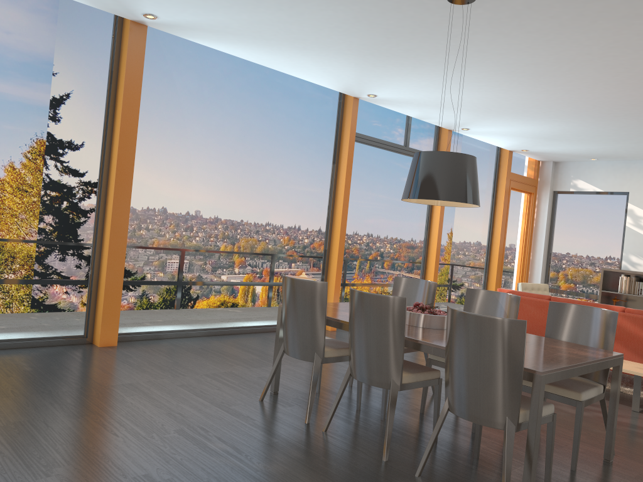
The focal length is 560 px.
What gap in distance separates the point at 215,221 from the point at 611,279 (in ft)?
24.2

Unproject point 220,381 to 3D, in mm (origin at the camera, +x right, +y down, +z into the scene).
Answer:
(-832, 1199, 4598)

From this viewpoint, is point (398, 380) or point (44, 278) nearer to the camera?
point (398, 380)

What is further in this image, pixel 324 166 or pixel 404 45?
pixel 324 166

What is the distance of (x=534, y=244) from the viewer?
11.2 metres

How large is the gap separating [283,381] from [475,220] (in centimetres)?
631

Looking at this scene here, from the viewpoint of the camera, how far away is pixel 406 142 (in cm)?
852

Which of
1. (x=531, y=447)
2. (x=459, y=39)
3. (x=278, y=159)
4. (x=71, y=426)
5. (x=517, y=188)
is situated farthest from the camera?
(x=517, y=188)

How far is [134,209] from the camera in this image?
5681mm

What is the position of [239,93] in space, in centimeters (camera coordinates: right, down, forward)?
(-95, -165, 644)

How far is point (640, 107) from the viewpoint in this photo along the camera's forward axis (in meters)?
6.60

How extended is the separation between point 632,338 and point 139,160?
17.2 feet

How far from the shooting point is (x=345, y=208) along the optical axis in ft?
24.6

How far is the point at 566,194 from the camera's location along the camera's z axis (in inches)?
432

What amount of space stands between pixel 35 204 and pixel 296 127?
322 centimetres

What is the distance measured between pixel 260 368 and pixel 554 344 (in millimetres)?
2599

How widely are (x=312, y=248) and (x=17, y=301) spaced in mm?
3564

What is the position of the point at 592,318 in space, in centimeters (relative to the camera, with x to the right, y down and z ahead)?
(193, 59, 396)

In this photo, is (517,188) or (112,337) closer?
(112,337)

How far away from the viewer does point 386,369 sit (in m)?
3.42

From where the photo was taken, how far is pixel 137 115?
5435mm

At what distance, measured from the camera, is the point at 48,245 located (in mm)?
5149

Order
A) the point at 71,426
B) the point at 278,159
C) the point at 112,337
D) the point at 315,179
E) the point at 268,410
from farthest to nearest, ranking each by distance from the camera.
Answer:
the point at 315,179
the point at 278,159
the point at 112,337
the point at 268,410
the point at 71,426
